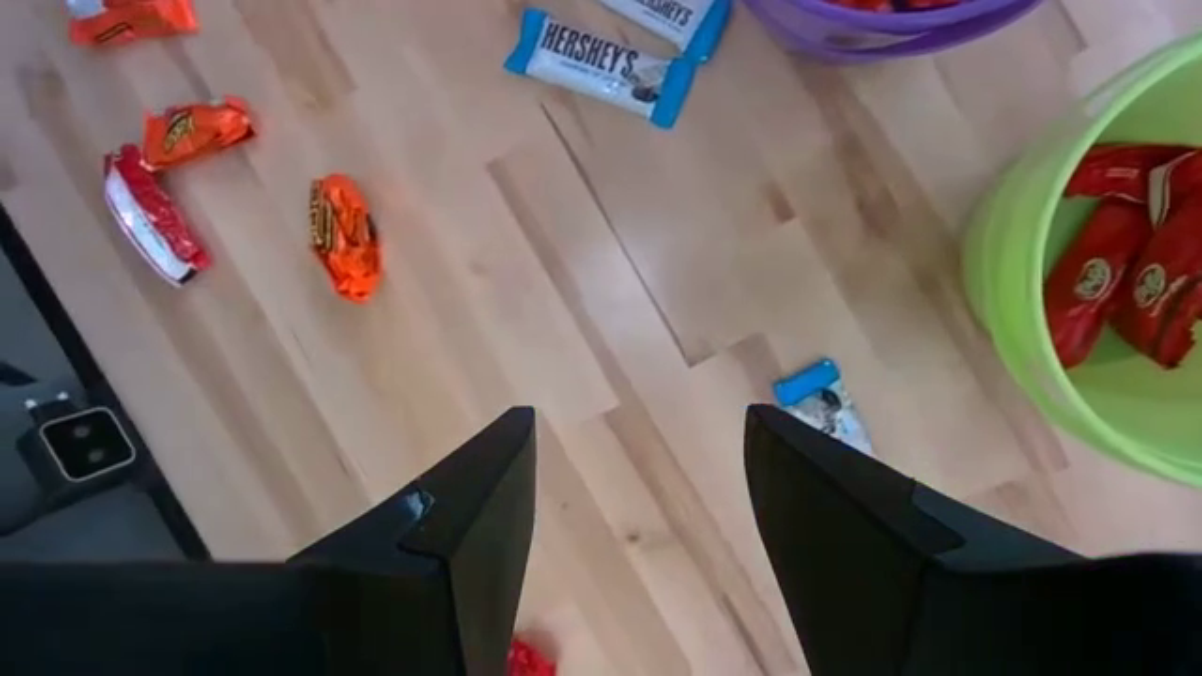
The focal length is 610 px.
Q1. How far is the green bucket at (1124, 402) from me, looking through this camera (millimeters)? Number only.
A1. 251

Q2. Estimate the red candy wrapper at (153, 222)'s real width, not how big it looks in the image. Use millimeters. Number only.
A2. 31

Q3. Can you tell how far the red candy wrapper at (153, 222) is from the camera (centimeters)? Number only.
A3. 37

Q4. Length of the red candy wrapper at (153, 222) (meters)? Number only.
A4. 0.09

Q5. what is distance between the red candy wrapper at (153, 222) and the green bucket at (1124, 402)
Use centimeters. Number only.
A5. 52

